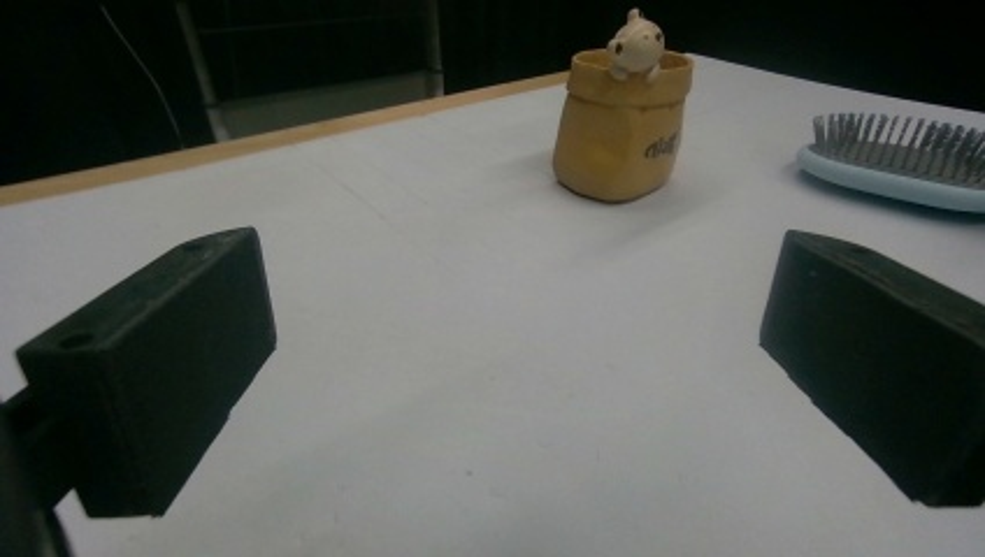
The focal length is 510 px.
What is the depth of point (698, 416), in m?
0.182
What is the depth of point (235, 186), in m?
0.337
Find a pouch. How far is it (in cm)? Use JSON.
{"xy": [623, 124], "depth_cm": 28.8}
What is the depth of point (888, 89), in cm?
106.7
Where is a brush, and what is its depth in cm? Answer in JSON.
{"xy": [902, 163], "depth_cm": 33.0}
